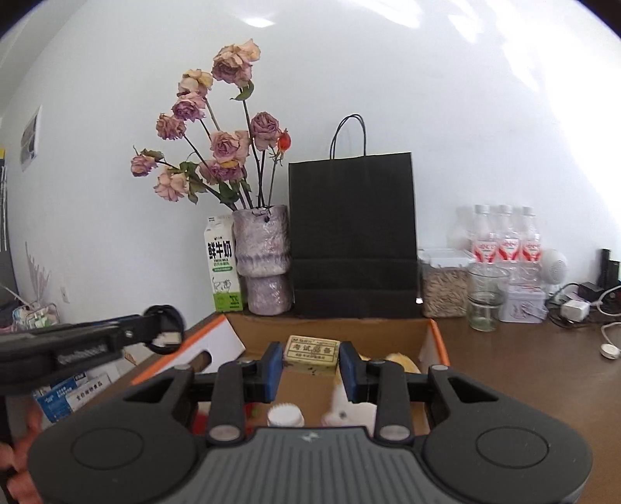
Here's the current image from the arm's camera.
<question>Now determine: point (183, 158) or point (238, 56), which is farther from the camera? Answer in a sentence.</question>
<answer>Point (183, 158), it's more distant.</answer>
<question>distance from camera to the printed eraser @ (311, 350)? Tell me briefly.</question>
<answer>Looks like 143 mm.</answer>
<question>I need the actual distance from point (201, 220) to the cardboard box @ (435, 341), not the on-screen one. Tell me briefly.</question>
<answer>682 mm</answer>
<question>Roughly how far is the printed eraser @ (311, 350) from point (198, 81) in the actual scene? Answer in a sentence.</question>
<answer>My estimate is 572 mm.</answer>
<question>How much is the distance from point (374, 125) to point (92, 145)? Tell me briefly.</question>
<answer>approx 1088 mm</answer>
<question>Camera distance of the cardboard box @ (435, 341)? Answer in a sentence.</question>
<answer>The cardboard box @ (435, 341) sits about 327 mm away.</answer>
